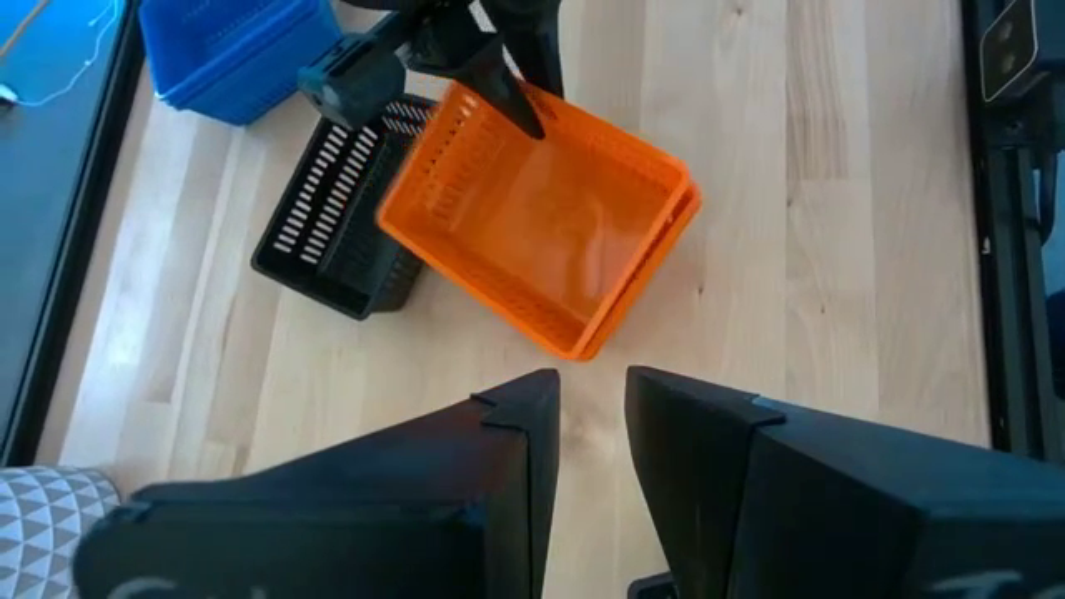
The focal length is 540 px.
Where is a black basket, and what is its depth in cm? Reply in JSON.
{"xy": [326, 255], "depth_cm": 41.2}
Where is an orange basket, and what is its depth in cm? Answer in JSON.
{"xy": [544, 218], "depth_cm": 36.8}
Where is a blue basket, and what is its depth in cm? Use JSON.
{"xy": [275, 30], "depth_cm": 41.4}
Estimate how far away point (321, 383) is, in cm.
39.4
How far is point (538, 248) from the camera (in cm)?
36.6
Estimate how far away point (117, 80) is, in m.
0.54
